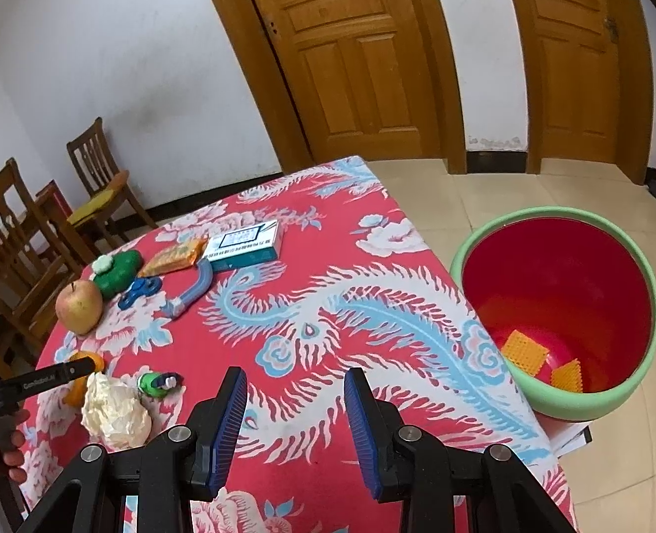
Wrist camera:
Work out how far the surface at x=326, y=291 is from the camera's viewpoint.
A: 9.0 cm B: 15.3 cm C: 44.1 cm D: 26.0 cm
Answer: D
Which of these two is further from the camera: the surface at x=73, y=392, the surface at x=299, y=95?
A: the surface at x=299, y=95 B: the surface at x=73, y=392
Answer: A
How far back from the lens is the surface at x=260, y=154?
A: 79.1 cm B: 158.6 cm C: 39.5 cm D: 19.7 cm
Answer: B
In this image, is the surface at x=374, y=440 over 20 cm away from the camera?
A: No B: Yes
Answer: A
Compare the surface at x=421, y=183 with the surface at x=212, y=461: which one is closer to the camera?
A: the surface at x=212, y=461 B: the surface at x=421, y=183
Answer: A
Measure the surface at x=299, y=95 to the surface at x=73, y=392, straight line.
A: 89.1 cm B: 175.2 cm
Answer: B
